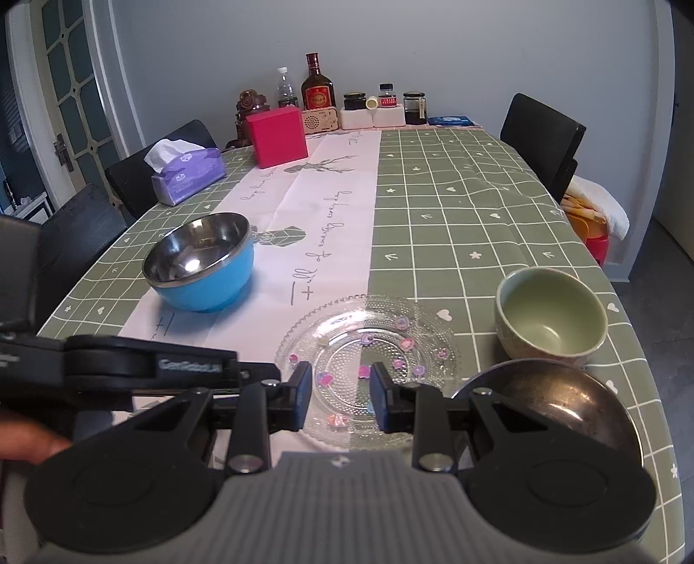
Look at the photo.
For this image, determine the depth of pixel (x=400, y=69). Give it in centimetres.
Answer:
81.6
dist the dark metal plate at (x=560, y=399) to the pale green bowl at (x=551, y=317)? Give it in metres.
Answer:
0.118
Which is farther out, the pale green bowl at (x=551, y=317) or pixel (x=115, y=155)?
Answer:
pixel (x=115, y=155)
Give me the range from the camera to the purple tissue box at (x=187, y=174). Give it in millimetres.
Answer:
611
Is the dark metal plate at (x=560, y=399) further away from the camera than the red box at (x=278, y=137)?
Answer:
no
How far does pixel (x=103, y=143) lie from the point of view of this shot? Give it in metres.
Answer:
1.198
